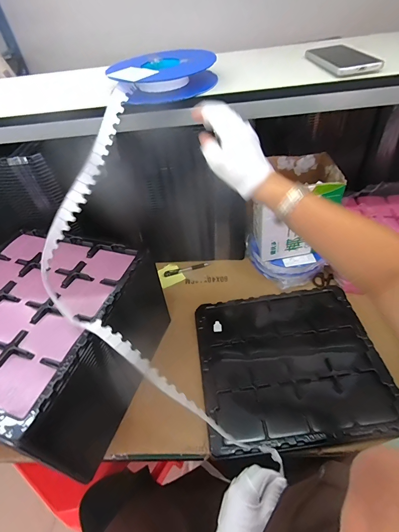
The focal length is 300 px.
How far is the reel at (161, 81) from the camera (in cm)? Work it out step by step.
Opposite edges: (106, 76), (216, 57)
Actual span ≈ 21.2 cm
Apparent span = sqrt((216 - 106)^2 + (76 - 57)^2) = 112 px
Distance from the camera = focal length * actual span / apparent span = 300 * 21.2 / 112 = 56.8 cm
